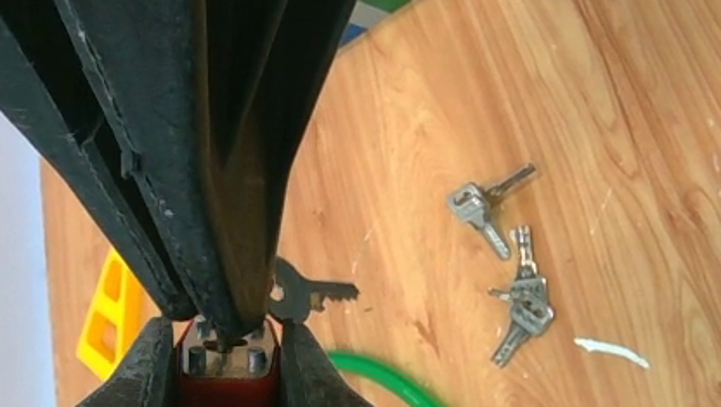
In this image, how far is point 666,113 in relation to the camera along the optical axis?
13.15 inches

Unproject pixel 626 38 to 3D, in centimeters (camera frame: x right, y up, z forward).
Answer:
(11.3, 7.1, 35.1)

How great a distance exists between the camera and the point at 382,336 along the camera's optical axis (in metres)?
0.427

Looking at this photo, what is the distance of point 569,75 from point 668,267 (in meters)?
0.100

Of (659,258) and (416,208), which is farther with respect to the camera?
(416,208)

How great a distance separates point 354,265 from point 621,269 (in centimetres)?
16.1

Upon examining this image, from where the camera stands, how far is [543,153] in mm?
372

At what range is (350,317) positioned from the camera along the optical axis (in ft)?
1.464

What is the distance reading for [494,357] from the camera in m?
0.371

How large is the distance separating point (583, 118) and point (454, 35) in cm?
9.3

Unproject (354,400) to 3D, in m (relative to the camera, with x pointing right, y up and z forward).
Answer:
(-0.001, -0.027, 0.102)

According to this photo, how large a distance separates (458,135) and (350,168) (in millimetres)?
80

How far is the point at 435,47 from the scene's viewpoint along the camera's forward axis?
0.430 meters

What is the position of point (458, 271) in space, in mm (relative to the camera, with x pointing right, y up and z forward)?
(48, -35, 396)

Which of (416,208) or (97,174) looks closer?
(97,174)

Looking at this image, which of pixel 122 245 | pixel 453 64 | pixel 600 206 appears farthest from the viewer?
pixel 453 64

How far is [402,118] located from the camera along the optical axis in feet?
1.442

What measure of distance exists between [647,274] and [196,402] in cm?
25.3

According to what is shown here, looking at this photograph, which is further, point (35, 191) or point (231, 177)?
point (35, 191)

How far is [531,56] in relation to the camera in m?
0.385

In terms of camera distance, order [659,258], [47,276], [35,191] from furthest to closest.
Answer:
[35,191] > [47,276] > [659,258]

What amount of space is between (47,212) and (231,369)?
30.65 inches

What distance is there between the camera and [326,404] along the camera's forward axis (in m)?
0.100
